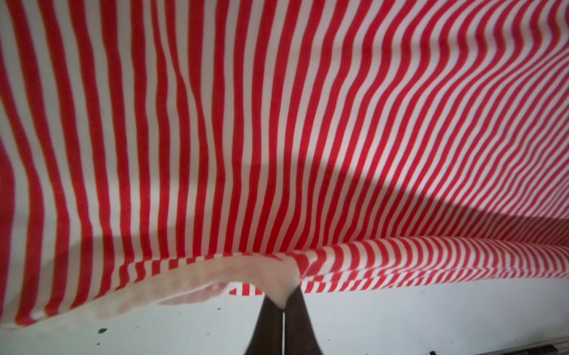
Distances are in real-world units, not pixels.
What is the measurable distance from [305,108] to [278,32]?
1.37 inches

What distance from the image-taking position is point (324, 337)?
0.700 ft

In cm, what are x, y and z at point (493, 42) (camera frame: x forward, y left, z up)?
(10.7, -11.3, 6.8)

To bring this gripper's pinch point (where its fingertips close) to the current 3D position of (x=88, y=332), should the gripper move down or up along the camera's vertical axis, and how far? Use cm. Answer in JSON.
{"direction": "down", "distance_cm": 6.0}

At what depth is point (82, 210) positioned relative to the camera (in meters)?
0.107

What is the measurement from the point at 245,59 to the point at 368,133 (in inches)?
3.11

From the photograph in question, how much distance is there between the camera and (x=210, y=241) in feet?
0.427

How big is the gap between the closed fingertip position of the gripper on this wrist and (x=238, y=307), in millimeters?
99

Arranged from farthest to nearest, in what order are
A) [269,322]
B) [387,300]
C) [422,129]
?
[387,300] → [422,129] → [269,322]

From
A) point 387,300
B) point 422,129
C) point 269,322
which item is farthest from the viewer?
point 387,300

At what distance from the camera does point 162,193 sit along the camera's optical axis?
11.2 cm

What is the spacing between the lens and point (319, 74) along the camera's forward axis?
0.102m

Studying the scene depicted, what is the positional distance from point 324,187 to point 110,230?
0.130 meters

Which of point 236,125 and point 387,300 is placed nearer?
point 236,125

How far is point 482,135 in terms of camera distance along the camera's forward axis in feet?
0.442

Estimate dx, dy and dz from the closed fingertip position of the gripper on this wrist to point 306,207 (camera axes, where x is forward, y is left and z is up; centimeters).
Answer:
(3.7, -1.6, 3.2)

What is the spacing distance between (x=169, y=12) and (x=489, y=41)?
159 mm

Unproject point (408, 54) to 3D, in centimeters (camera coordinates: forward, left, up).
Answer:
(10.4, -6.5, 6.0)

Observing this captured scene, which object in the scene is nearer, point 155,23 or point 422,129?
point 155,23

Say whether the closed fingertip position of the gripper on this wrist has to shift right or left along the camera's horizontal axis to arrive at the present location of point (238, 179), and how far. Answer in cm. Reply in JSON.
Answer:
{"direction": "left", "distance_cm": 2.6}

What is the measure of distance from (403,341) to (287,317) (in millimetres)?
273

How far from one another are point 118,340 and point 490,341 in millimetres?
475

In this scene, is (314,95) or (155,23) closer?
(155,23)

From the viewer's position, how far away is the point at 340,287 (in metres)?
0.175

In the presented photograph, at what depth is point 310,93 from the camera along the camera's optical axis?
0.344ft

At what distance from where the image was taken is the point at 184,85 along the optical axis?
93 millimetres

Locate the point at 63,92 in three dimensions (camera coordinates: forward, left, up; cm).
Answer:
(8.5, 9.5, 3.4)
